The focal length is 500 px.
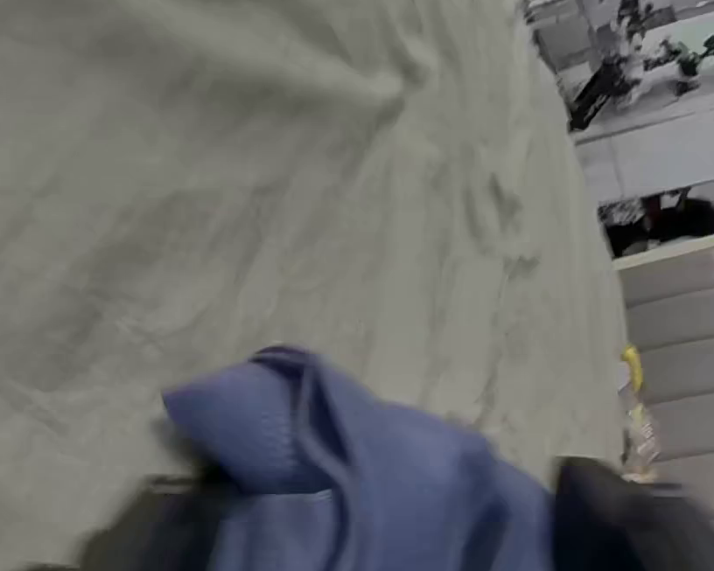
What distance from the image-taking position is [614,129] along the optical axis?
3.37m

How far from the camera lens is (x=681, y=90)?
2.45 meters

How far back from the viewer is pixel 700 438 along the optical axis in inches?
37.32

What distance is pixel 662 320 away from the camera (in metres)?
1.18

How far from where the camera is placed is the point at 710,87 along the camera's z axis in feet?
10.29

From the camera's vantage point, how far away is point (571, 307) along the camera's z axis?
606mm

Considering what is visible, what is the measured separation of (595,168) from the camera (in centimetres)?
312.0

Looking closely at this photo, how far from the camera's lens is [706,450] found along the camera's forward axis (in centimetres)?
92.1

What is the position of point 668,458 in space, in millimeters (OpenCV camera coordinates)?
(709, 423, 969)

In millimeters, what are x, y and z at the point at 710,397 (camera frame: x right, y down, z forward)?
(844, 292, 986)

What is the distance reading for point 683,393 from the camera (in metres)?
1.03

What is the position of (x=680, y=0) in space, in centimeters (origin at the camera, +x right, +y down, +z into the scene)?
(360.2, -321.2, 418.2)
